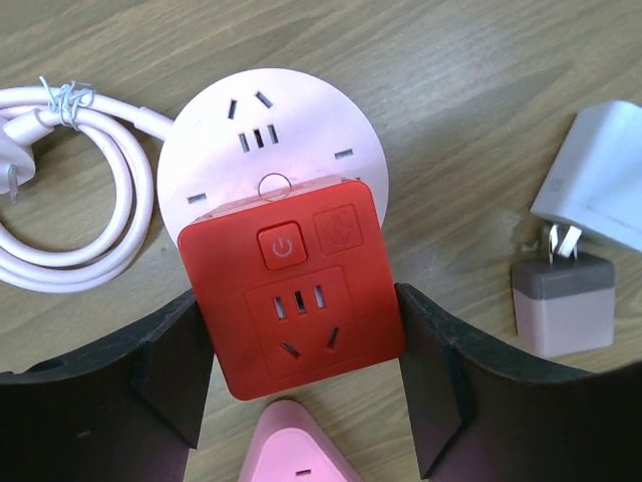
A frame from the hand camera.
Counting the white plug located at (592, 188) and the red plug located at (291, 276), how many lie further right in the image than the red plug located at (291, 276): none or one?

One.

Would pulling the white plug located at (592, 188) to the left bring it closer to the centre of the photo?

Yes.

If someone wrongly assumed the white plug located at (592, 188) and the red plug located at (291, 276) were equally far from the camera, would they underestimate or overestimate how big the red plug located at (291, 276) is compared with the white plug located at (592, 188)?

Overestimate.

Is the sign of range_to(the red plug located at (291, 276)) minus range_to(the pink plug located at (291, 449)) positive or negative?

Negative.

